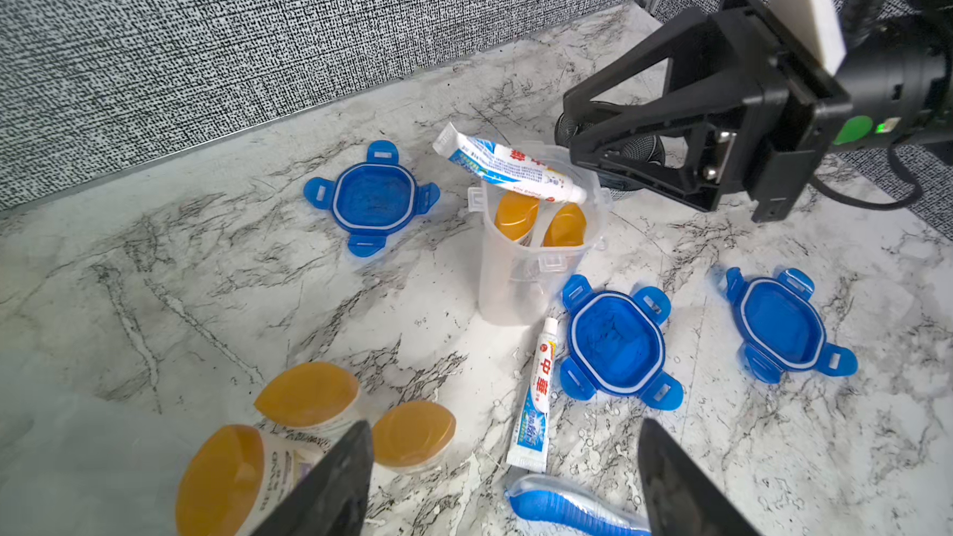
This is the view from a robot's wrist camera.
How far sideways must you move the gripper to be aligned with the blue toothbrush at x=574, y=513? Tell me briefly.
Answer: I'd say 5 cm right.
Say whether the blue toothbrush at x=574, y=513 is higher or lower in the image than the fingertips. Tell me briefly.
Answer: In the image, the blue toothbrush at x=574, y=513 appears lower than the fingertips.
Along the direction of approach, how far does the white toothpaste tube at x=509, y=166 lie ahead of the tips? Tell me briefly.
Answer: The white toothpaste tube at x=509, y=166: 14 cm.
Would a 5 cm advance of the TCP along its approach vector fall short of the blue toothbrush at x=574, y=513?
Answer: Yes
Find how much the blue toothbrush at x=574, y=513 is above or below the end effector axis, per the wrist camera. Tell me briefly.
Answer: The blue toothbrush at x=574, y=513 is 18 cm down.
